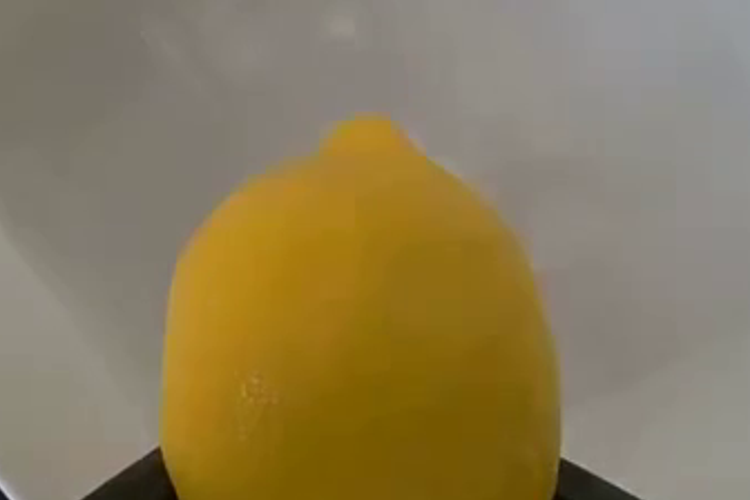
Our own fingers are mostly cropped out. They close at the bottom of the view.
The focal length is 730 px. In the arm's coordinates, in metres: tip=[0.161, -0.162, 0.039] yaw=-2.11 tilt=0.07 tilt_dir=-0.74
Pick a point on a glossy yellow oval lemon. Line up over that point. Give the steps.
Glossy yellow oval lemon: at (362, 400)
Spot straight below the gripper: (355, 476)
Gap right in the picture ≈ -0.002 m
Gap up in the picture ≈ 0.021 m
Picture right, in the arm's axes = (cos(yaw), sin(yaw)) = (cos(-2.11), sin(-2.11)) = (-0.513, -0.858)
Picture up, in the arm's axes = (-sin(yaw), cos(yaw)) = (0.858, -0.513)
Move = gap right × picture right + gap up × picture up = -0.002 × (-0.513, -0.858) + 0.021 × (0.858, -0.513) = (0.019, -0.009) m
Goal = tip + move = (0.161, -0.162) + (0.019, -0.009) = (0.180, -0.171) m
Length of the move = √(0.019² + (-0.009)²) = 0.021 m
Lined up before moving (within 0.02 m)? 0.021 ≥ 0.02, so no
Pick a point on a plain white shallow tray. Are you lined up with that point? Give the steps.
Plain white shallow tray: at (731, 188)
Spot straight below the gripper: (355, 476)
Gap right in the picture ≈ 0.079 m
Gap up in the picture ≈ 0.040 m
Picture right, in the arm's axes = (cos(yaw), sin(yaw)) = (cos(-2.11), sin(-2.11)) = (-0.513, -0.858)
Picture up, in the arm's axes = (-sin(yaw), cos(yaw)) = (0.858, -0.513)
Move = gap right × picture right + gap up × picture up = 0.079 × (-0.513, -0.858) + 0.040 × (0.858, -0.513) = (-0.006, -0.088) m
Goal = tip + move = (0.161, -0.162) + (-0.006, -0.088) = (0.155, -0.250) m
Length of the move = √((-0.006)² + (-0.088)²) = 0.088 m
Lined up (within 0.02 m)? 0.088 ≥ 0.02, so no
